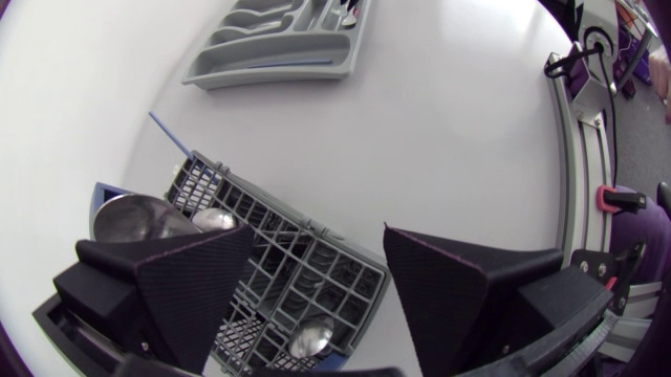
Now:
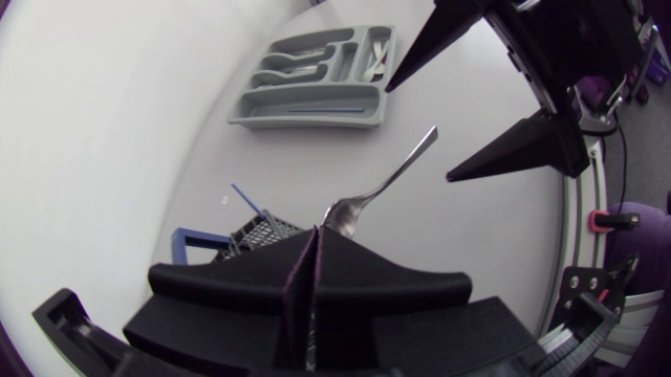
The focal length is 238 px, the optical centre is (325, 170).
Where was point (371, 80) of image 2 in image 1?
[341, 28]
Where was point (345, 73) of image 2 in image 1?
[312, 25]
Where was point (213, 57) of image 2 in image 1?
[176, 20]
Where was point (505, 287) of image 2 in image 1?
hidden
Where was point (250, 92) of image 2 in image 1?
[207, 50]
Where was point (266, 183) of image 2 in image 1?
[220, 147]
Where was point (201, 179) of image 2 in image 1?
[156, 148]
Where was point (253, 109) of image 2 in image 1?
[211, 68]
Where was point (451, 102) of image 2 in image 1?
[433, 54]
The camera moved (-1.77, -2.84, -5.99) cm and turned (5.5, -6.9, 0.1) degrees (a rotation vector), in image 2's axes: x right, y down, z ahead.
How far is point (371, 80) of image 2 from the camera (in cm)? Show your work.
Same point in image 1: (341, 28)
Lens distortion: too large to triangulate
Depth by eye ≈ 43.7 cm
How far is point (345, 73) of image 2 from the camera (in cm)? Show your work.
Same point in image 1: (312, 25)
Lens distortion: too large to triangulate
Depth by eye ≈ 47.1 cm
